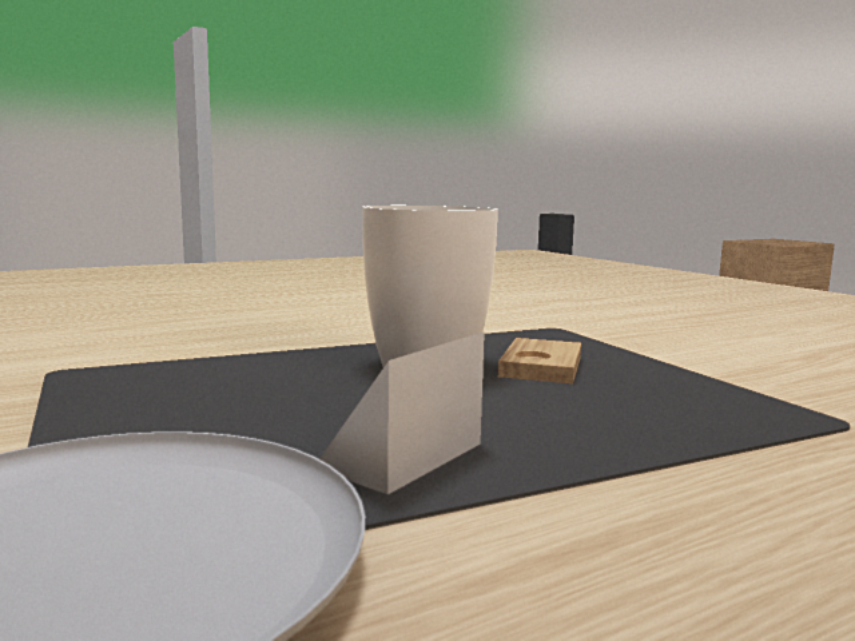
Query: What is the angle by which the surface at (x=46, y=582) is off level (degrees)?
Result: 0
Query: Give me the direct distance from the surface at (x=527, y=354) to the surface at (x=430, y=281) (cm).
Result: 10.3
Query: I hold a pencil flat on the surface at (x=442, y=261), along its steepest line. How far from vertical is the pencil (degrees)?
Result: 3
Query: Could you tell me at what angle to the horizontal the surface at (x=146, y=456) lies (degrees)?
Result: 23
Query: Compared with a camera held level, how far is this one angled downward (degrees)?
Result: 11
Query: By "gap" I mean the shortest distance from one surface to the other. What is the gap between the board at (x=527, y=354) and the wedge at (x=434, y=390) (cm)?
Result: 11.3
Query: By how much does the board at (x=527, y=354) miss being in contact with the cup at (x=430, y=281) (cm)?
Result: 1.7
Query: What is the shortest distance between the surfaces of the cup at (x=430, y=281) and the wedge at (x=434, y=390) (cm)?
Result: 8.6
